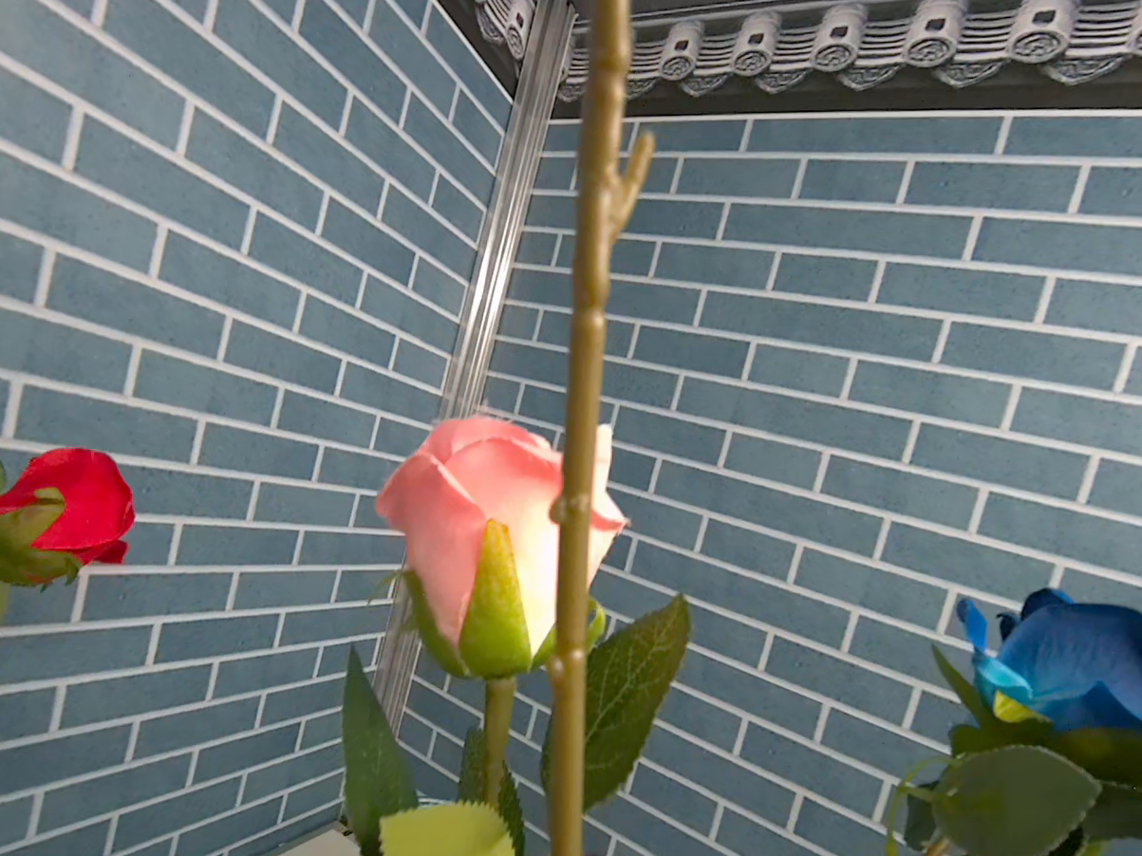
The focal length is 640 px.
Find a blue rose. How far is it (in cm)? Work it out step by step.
Location: (1084, 663)
Endpoints: (1072, 729), (1121, 606)
Size in pixels = sqrt((1121 - 1072)^2 + (729 - 606)^2) = 132 px
Actual size ≈ 4.2 cm
Distance = focal length * actual size / size in pixels = 640 * 4.2 / 132 = 20.4 cm
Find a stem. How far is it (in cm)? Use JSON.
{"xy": [938, 846], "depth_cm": 18.9}
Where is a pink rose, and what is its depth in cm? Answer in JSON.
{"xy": [482, 470], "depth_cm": 14.7}
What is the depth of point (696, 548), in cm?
63.7
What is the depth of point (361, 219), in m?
0.599
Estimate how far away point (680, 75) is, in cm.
66.9
